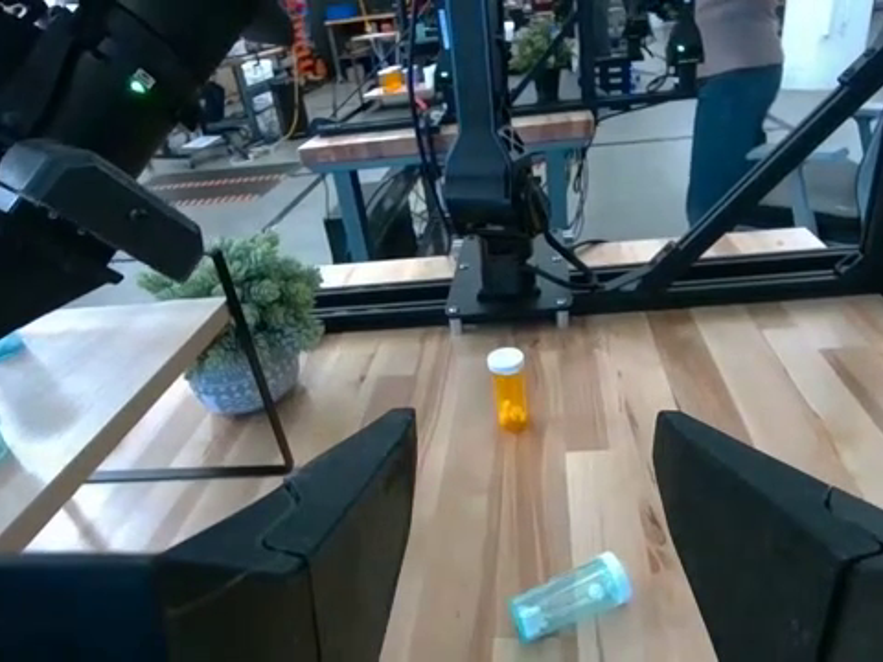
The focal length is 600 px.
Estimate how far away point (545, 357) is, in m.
0.543
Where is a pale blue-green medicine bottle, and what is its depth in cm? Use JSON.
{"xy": [589, 589], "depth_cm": 31.5}
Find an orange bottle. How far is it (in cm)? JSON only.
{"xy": [508, 361], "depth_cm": 43.6}
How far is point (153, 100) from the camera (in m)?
0.229
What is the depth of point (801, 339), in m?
0.523
